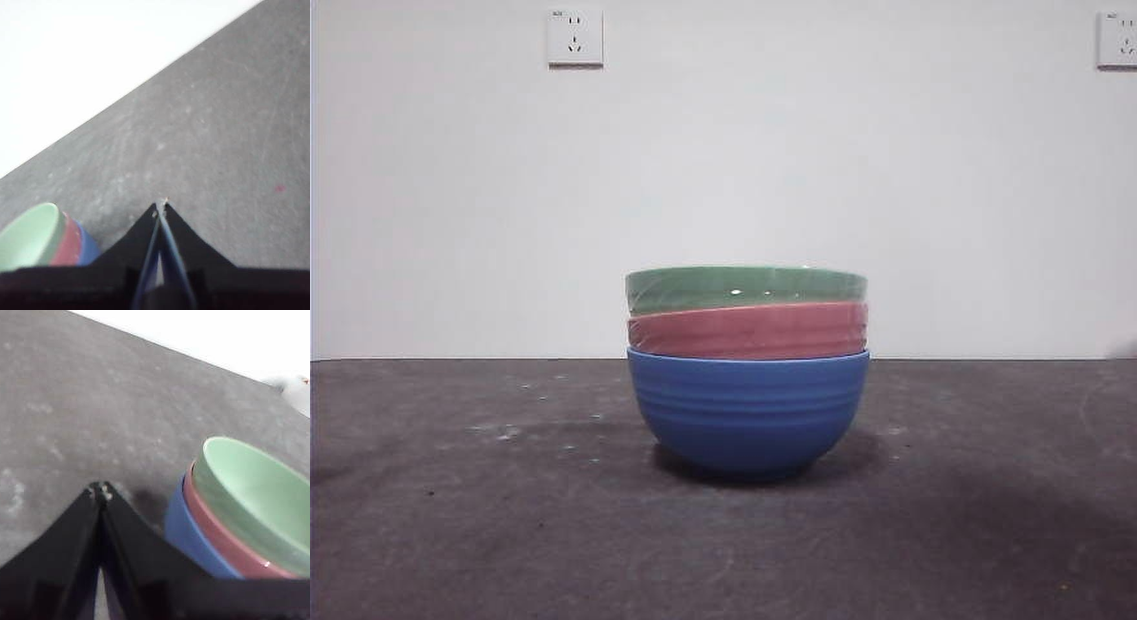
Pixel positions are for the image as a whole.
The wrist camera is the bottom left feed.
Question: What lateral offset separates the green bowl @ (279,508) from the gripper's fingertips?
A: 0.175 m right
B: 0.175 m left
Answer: A

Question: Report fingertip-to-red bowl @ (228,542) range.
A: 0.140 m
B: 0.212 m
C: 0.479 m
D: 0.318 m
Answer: B

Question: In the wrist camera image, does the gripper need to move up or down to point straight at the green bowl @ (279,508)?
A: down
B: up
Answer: A

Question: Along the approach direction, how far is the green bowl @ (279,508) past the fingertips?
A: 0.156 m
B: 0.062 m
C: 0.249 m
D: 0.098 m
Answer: C

